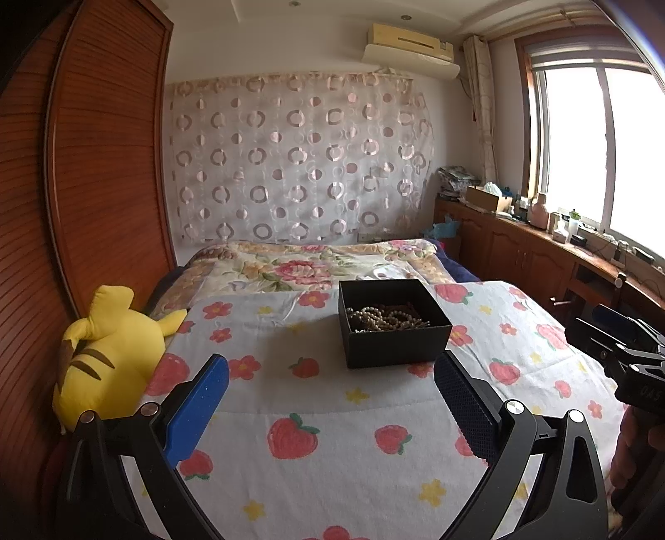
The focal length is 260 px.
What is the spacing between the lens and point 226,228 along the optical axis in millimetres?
2040

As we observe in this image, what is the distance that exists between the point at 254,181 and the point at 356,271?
4.207 feet

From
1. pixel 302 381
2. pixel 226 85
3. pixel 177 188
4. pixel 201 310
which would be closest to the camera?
pixel 302 381

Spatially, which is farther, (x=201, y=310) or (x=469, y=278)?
(x=469, y=278)

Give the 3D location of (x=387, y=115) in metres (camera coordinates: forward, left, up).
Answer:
(1.805, -0.472, 1.418)

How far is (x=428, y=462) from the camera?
0.596 ft

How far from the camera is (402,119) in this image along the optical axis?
1.830 m

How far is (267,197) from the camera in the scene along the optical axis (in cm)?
198.7

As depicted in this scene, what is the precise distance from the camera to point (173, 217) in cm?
189.4

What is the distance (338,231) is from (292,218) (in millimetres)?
415

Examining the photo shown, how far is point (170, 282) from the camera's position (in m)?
1.004

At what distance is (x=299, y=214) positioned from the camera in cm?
210.0

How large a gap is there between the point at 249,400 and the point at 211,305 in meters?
0.232

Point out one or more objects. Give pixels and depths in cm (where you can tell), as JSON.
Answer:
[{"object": "wooden wardrobe", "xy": [83, 166]}, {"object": "floral quilt", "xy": [299, 266], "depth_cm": 125.2}, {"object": "strawberry-print blanket", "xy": [316, 416], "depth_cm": 23.8}, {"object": "yellow plush toy", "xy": [108, 357]}, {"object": "black open box", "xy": [395, 332], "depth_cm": 27.7}]

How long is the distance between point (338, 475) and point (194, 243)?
228.8cm

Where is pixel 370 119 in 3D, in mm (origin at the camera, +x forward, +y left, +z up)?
(1810, -318, 1359)

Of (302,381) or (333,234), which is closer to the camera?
(302,381)

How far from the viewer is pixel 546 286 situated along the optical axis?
42.72 inches
